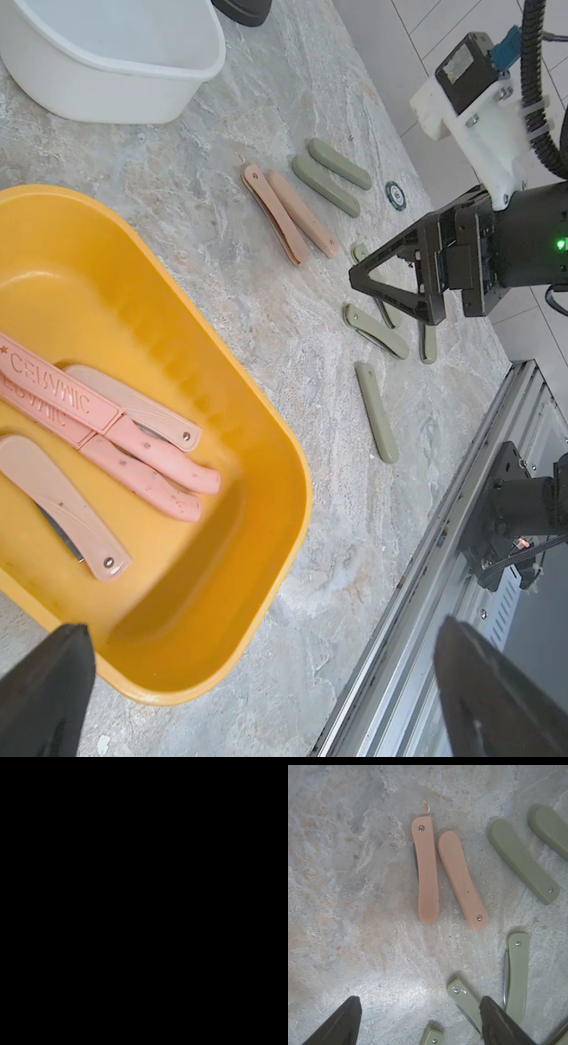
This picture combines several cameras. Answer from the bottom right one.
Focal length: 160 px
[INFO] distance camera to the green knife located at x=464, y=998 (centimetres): 17.4
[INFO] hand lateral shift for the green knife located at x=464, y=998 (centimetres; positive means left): -4.9
